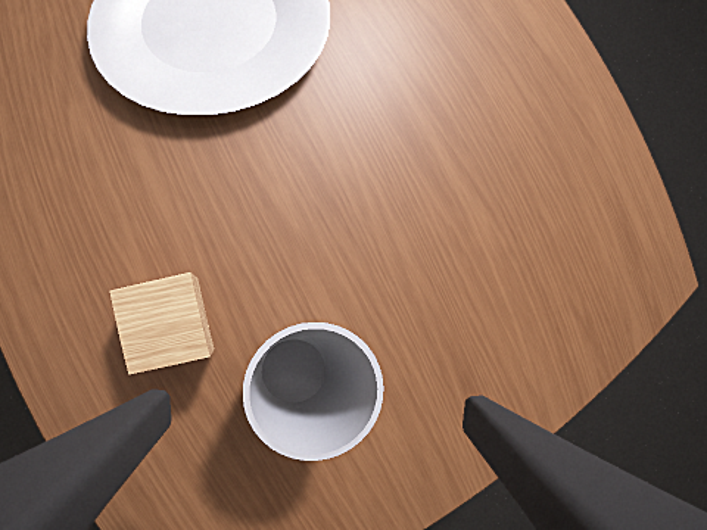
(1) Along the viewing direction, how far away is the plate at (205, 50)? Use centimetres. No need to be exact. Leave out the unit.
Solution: 27
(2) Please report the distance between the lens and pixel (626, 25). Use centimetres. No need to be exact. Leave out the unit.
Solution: 138
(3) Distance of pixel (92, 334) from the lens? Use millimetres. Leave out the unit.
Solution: 239
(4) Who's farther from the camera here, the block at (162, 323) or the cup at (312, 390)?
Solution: cup
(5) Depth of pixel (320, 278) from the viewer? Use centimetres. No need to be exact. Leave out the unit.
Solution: 28
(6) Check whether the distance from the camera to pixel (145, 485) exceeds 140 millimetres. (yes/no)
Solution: Yes
